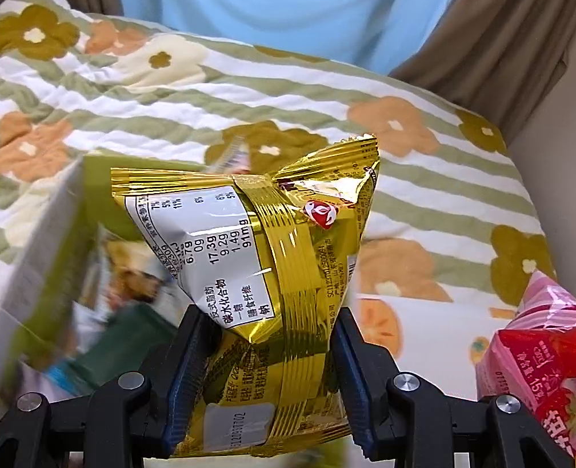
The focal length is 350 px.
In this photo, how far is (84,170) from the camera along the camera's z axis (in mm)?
276

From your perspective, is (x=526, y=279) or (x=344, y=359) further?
(x=526, y=279)

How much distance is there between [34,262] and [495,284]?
82.7 cm

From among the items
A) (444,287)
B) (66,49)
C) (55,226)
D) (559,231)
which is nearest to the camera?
(55,226)

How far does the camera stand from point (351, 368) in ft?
0.287

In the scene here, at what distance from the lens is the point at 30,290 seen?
0.218m

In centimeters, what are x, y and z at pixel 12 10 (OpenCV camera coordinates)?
(-87.5, -72.0, 68.7)

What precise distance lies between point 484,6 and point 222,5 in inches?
39.03

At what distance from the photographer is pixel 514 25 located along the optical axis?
91.0 cm

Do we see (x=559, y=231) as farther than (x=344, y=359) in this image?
Yes

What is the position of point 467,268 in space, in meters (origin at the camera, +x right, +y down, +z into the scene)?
(0.400, 0.079, 0.711)

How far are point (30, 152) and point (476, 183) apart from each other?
3.783ft

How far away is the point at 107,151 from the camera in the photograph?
68.2 centimetres

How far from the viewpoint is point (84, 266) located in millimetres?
310

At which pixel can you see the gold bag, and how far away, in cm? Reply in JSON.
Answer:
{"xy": [264, 272], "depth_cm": 8.4}

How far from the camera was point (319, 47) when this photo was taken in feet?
4.293

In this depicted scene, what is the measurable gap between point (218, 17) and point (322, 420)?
148.4cm

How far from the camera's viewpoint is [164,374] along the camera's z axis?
0.079 metres
